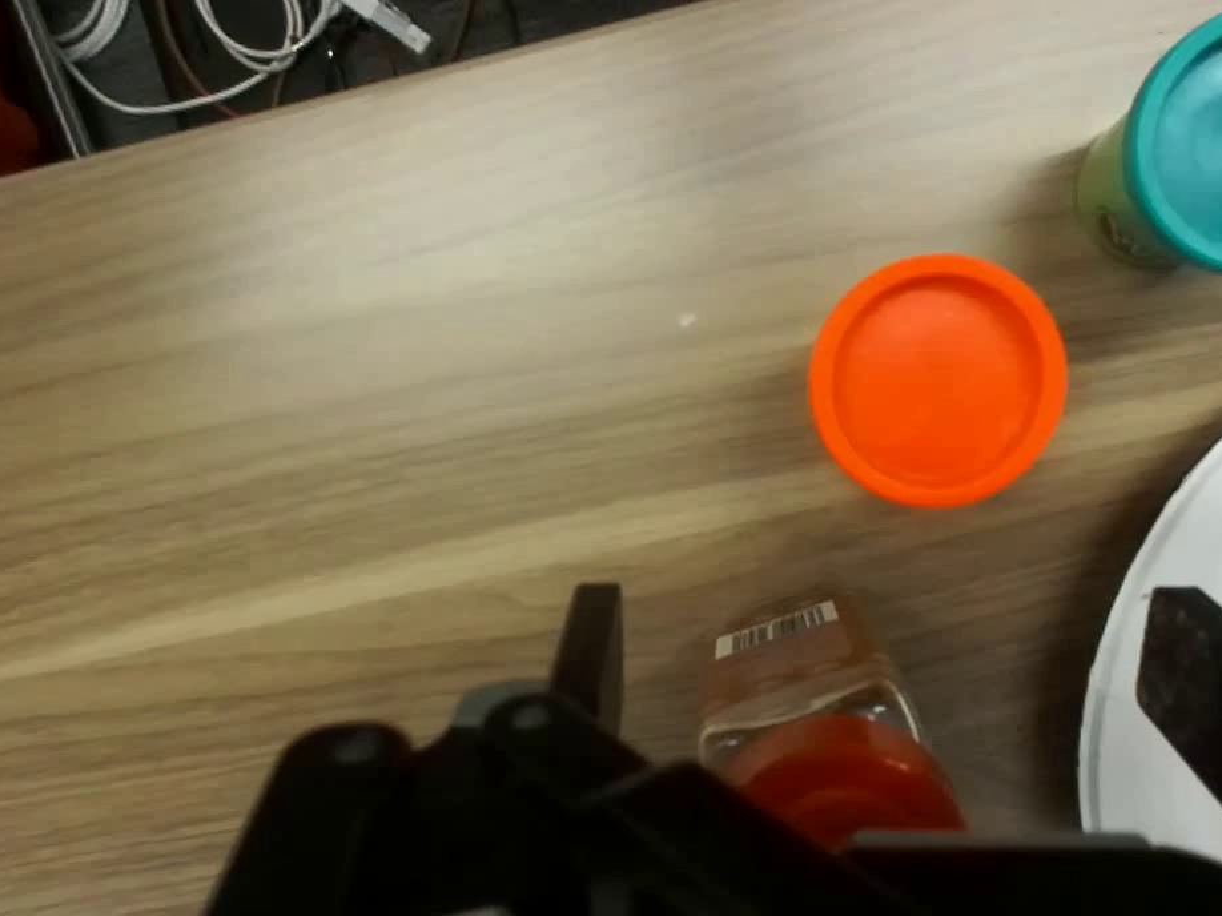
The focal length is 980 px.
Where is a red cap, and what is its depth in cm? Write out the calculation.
Pixel: (937, 364)
Edge pixels: (810, 381), (1066, 381)
Size in pixels = 1066 - 810 = 256 px
True size: about 5.1 cm
Distance from the camera = focal length * true size / size in pixels = 980 * 5.1 / 256 = 19.5 cm
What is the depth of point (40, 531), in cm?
26.8
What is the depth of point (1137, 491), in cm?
25.1
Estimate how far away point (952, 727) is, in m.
0.261
